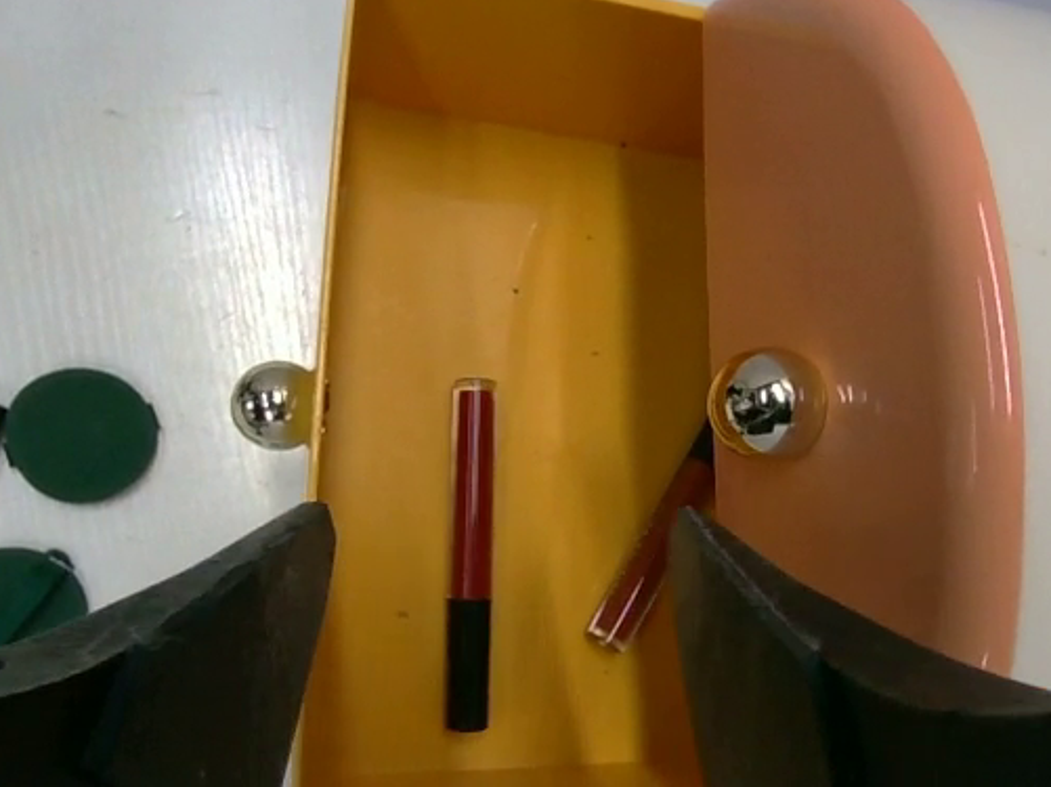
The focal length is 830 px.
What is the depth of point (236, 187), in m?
0.345
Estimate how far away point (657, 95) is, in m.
0.248
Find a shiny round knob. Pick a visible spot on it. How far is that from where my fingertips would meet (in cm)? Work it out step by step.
Where the fingertips would meet: pixel (495, 526), depth: about 14.9 cm
Shiny round knob: pixel (273, 395), depth: about 20.3 cm
Ahead = object depth - fingertip depth = 20.3 - 14.9 = 5.4 cm
Right of the fingertips: about -5.7 cm
Down from the fingertips: about -2.5 cm
Distance = sqrt(ahead^2 + right^2 + down^2) = sqrt(5.4^2 + (-5.7)^2 + (-2.5)^2) = 8.2 cm
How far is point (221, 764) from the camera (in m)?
0.099
